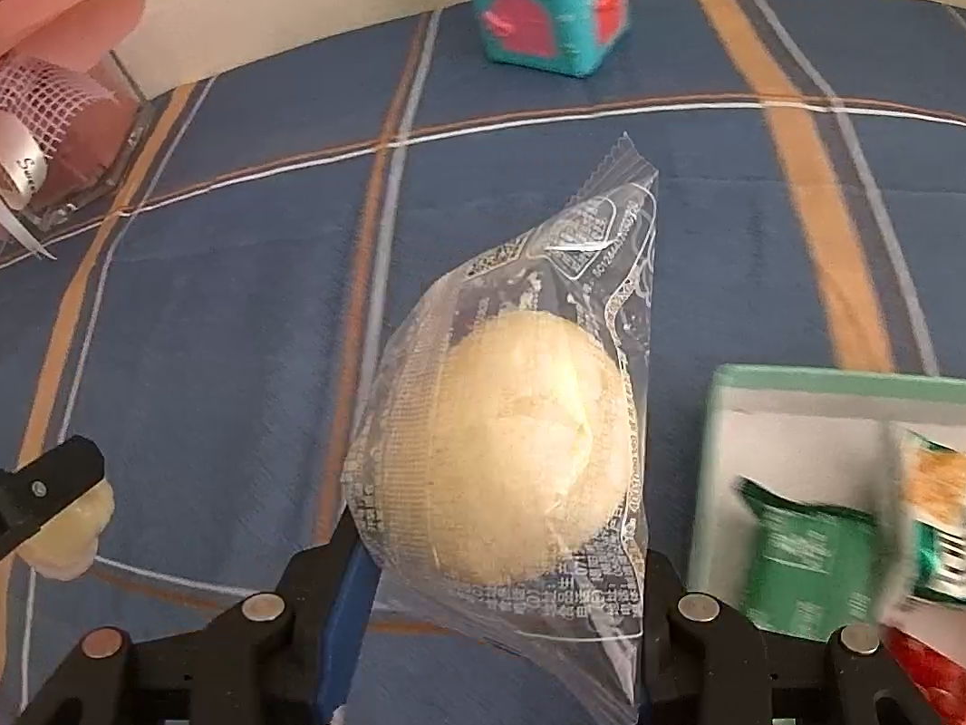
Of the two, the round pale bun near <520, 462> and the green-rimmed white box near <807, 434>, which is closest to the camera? round pale bun
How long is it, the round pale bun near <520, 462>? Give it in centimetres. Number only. 5.1
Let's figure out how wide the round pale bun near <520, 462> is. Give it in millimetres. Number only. 36
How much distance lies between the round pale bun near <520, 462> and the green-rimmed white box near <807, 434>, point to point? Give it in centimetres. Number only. 13.2
